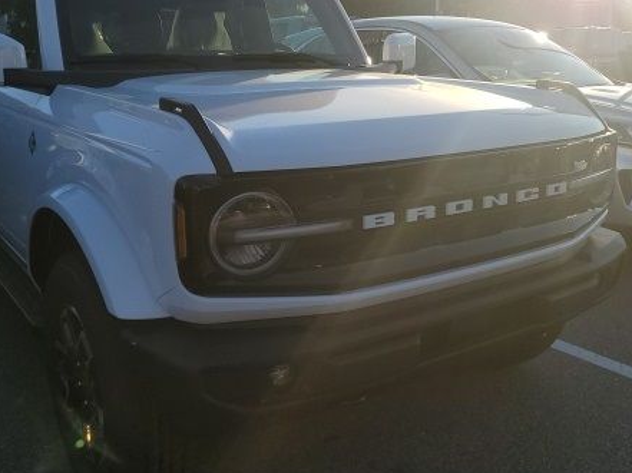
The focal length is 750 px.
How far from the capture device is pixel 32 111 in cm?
305

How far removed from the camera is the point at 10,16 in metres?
3.82

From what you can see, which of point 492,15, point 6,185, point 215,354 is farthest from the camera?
point 492,15

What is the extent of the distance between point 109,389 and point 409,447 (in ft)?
4.26

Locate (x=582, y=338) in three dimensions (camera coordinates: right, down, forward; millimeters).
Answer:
(1422, 545, 4061)

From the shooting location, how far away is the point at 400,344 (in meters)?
2.21

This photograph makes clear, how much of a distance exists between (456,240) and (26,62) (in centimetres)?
209

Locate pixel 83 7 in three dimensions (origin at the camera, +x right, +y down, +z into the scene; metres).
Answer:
(-1.04, -1.02, 3.33)

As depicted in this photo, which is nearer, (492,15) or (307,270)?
(307,270)

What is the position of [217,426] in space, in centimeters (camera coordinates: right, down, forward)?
(-27, 52, 210)

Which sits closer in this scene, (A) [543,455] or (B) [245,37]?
(A) [543,455]

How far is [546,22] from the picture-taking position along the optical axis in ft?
216

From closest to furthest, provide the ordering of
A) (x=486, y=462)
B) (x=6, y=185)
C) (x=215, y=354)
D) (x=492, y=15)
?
1. (x=215, y=354)
2. (x=486, y=462)
3. (x=6, y=185)
4. (x=492, y=15)

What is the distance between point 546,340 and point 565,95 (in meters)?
1.11

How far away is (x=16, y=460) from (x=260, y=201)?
1618mm

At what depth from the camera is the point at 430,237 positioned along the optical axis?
7.60 ft

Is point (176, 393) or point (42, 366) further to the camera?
point (42, 366)

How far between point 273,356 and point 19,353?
236 cm

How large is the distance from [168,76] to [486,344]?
5.46 ft

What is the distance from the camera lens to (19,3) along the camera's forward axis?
3.66 meters

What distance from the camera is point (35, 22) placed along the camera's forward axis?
339 cm

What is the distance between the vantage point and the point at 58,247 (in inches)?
107

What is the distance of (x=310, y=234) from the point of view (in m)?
2.09
